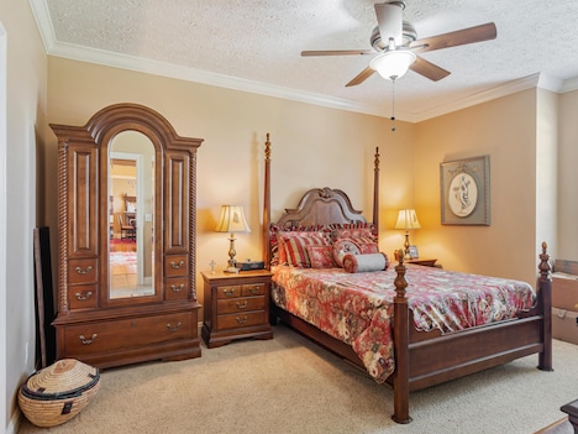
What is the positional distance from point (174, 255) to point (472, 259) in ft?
12.2

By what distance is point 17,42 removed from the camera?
2397 millimetres

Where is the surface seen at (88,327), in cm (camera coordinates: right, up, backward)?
(-161, -89, -301)

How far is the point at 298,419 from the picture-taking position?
231 centimetres

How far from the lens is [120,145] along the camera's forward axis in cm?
316

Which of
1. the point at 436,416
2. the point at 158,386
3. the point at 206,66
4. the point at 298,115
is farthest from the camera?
the point at 298,115

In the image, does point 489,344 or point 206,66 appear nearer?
point 489,344

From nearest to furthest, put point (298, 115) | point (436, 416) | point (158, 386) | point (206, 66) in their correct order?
point (436, 416)
point (158, 386)
point (206, 66)
point (298, 115)

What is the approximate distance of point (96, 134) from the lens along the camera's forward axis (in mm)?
3053

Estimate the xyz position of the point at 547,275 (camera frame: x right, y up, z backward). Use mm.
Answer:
(2201, -495, -2962)

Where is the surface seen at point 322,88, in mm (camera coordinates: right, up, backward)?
(431, 1582, -4497)

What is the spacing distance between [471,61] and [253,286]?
10.5 feet

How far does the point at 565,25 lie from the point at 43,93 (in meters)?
4.52

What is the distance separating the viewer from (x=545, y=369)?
2929mm

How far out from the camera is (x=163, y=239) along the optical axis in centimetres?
329

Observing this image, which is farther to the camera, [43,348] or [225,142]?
[225,142]

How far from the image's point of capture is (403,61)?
2.54 m

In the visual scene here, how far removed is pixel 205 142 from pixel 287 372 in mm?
2589

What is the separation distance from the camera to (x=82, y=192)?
3.01 meters

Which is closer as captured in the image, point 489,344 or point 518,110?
point 489,344

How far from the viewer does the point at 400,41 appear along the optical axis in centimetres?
270

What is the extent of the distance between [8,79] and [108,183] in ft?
3.57

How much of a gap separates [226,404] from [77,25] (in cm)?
329
